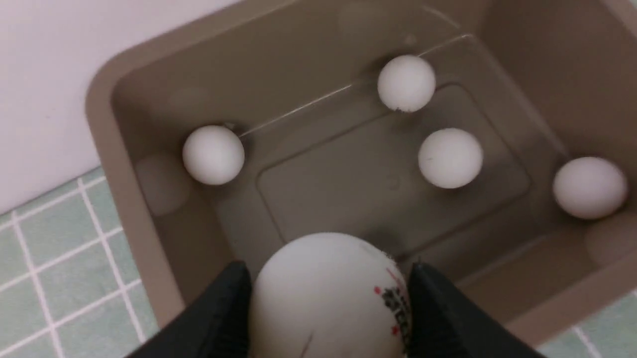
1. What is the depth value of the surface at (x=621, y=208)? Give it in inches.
It's 11.3 in away.
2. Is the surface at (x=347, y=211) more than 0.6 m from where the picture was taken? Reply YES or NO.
NO
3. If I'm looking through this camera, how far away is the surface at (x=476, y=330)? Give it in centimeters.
About 8.3 cm.
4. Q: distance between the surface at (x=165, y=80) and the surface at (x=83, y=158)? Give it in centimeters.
Just about 10.3 cm.
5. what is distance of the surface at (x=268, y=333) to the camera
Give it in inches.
Close to 3.8 in.
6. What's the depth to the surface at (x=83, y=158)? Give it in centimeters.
31.5 cm, roughly.
